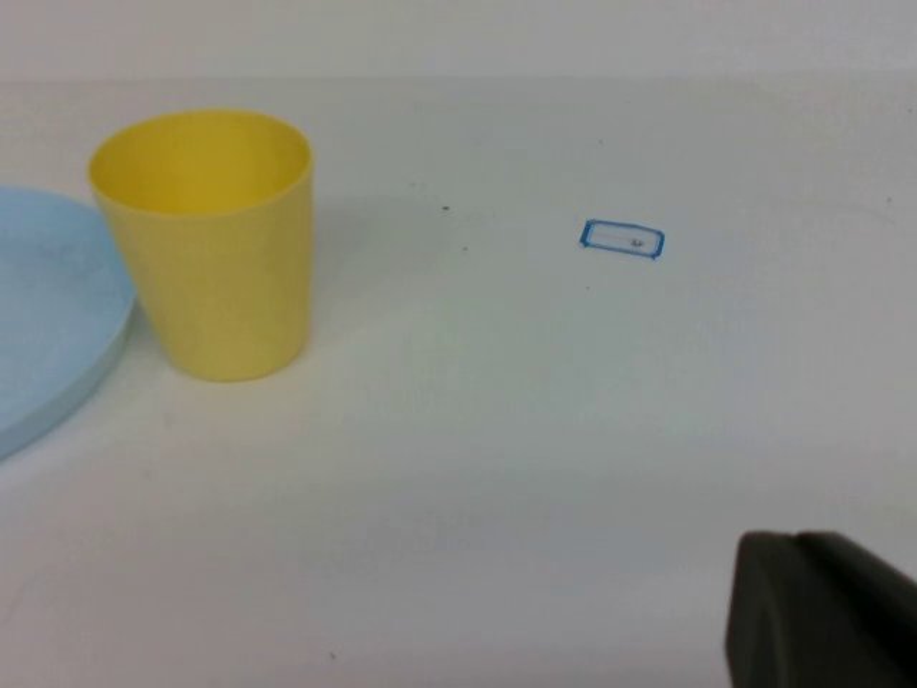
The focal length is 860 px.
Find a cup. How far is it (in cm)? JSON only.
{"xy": [212, 242], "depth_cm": 29.3}
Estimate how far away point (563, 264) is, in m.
0.398
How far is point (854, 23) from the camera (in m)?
0.535
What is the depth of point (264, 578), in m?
0.274
